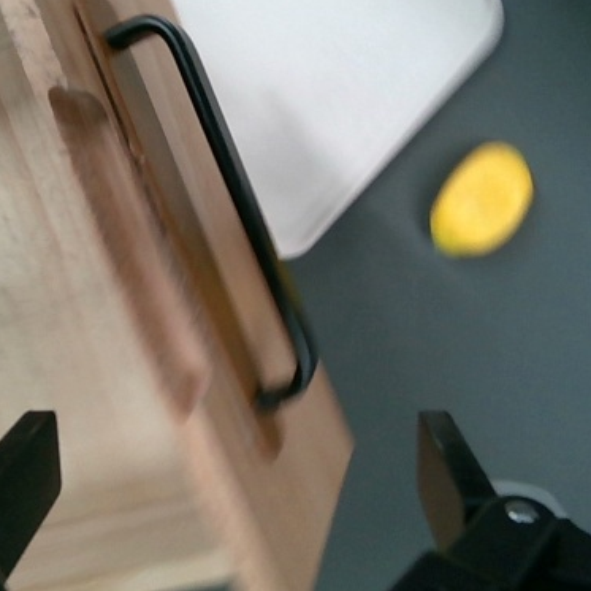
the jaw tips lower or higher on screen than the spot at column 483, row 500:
higher
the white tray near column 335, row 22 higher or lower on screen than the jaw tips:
higher
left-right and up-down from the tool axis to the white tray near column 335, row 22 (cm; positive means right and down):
(+5.8, -15.8)
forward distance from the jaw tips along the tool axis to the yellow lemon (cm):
27.8
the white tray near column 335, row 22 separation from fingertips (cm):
38.0
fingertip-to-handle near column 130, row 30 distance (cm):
12.9
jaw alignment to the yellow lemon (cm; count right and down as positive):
(+15.6, -2.5)
